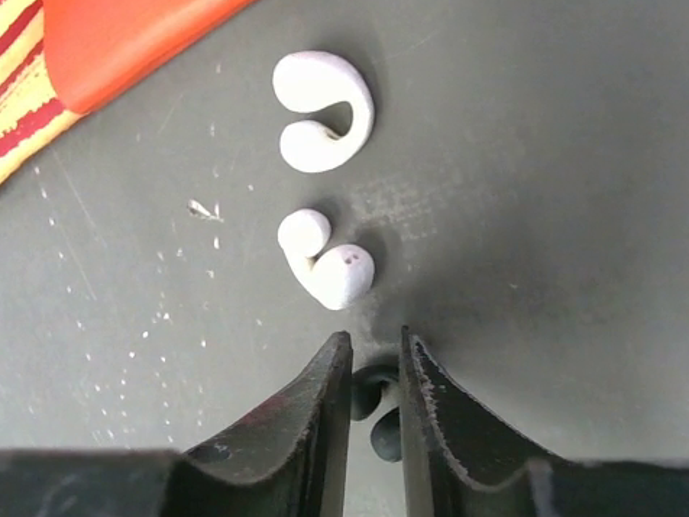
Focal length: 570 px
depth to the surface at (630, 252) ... 4in
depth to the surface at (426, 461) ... 3in
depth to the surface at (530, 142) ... 5in
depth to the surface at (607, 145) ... 4in
